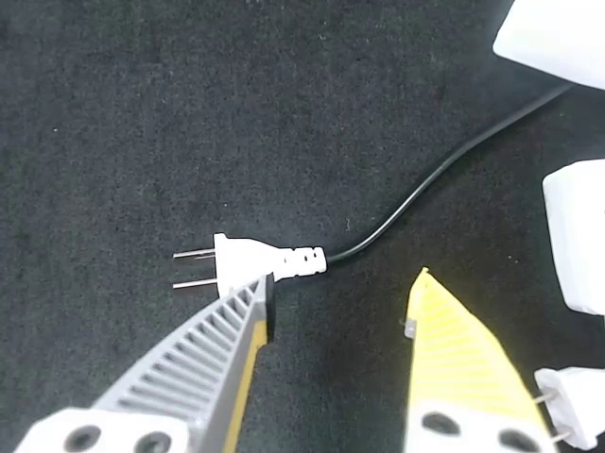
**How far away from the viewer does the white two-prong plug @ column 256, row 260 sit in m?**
0.15 m.

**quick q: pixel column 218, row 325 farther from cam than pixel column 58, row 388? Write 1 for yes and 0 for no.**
0

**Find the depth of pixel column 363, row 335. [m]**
0.15 m.

